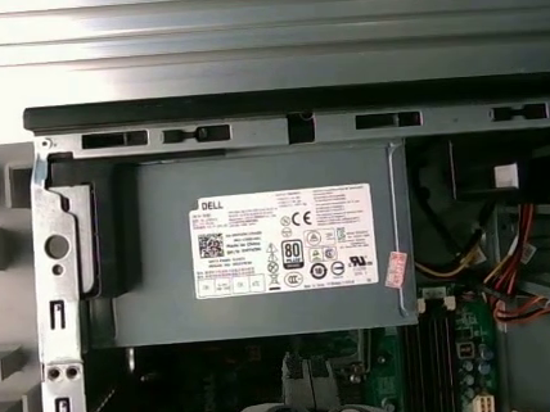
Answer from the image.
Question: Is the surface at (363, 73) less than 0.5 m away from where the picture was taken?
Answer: Yes

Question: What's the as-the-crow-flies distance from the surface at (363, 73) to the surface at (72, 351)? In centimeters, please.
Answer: 27.2 cm

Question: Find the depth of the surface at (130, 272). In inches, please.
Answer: 8.4 in

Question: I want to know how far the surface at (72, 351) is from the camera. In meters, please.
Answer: 0.199 m

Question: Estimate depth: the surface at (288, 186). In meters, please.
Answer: 0.216 m

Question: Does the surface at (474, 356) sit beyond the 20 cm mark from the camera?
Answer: Yes

